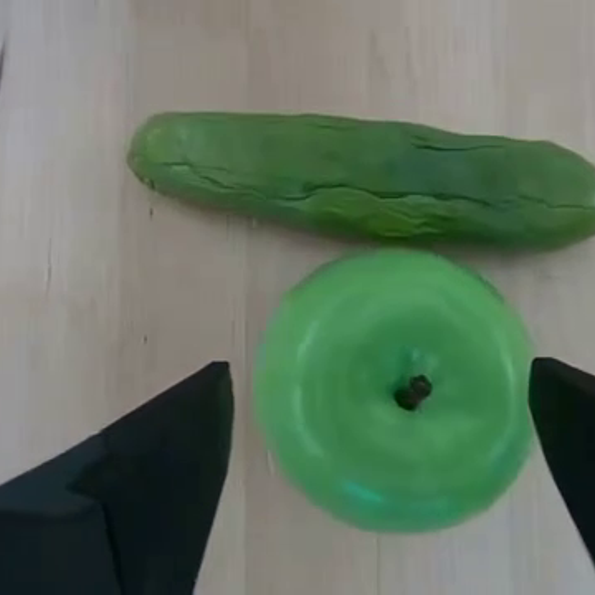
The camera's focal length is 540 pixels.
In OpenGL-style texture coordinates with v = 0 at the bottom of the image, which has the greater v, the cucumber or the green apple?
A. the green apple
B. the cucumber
B. the cucumber
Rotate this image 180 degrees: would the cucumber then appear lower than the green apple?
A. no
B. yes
B. yes
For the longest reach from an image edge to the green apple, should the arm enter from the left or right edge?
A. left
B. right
A. left
